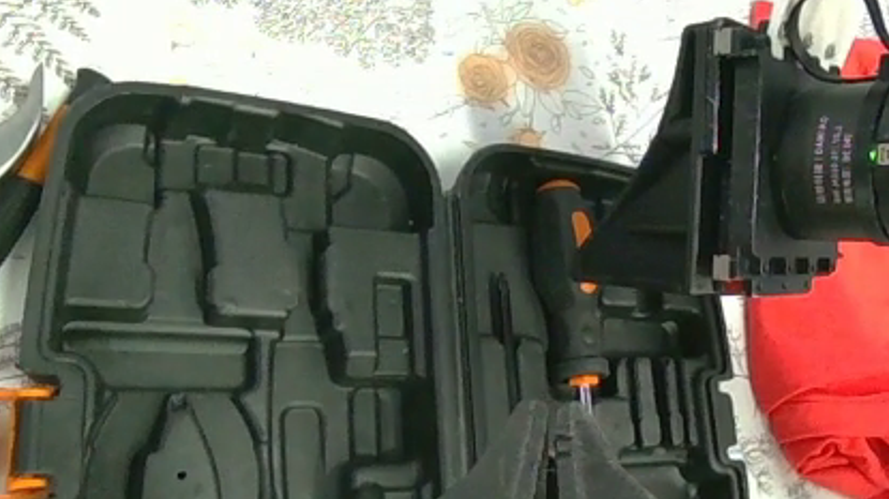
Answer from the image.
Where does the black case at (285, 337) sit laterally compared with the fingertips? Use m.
Approximately 0.105 meters left.
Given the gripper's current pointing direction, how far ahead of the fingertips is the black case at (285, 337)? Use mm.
Something like 119 millimeters.
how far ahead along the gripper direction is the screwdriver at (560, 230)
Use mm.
196 millimeters forward.
